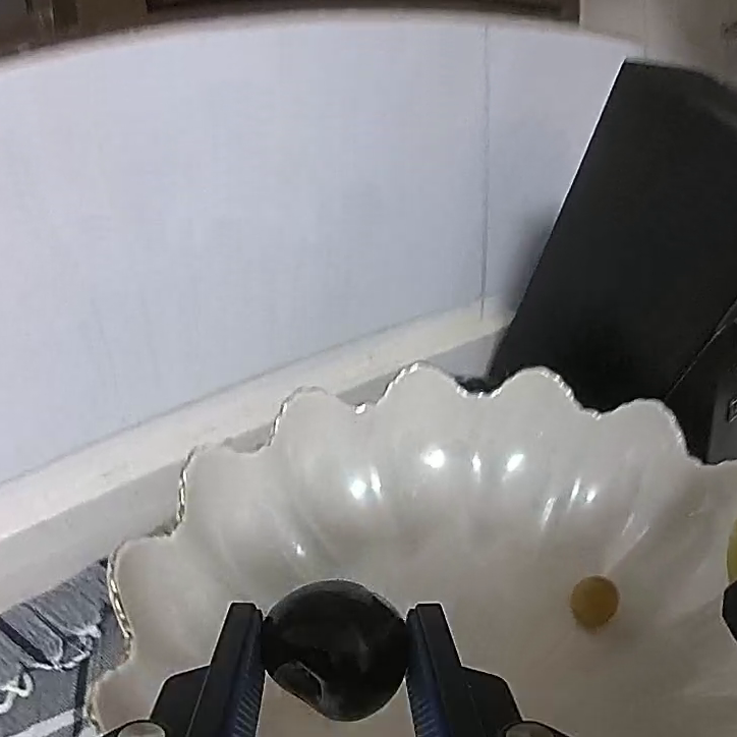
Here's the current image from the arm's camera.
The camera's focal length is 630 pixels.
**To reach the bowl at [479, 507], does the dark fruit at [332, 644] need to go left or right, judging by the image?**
right

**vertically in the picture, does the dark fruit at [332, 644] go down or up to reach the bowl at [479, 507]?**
up

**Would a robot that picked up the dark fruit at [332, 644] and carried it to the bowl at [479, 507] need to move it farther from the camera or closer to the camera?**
farther

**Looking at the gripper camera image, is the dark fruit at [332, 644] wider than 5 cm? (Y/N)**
N

